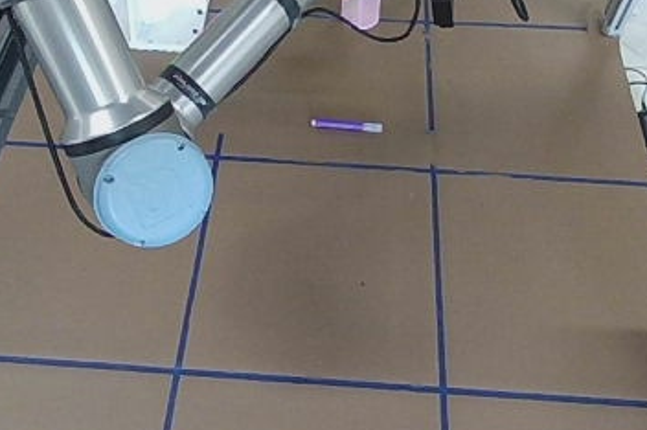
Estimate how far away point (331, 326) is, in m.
1.06
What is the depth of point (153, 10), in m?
1.43
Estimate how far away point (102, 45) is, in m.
0.63
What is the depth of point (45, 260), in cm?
113.1
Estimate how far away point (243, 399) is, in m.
1.00
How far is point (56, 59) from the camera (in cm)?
62.6
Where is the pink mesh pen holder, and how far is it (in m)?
(361, 4), 1.419 m
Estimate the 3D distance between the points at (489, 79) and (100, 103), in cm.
93.2
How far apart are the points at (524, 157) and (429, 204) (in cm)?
21.6
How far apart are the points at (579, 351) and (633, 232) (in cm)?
25.4
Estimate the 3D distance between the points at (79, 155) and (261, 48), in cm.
29.6
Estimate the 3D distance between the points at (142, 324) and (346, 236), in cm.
36.3
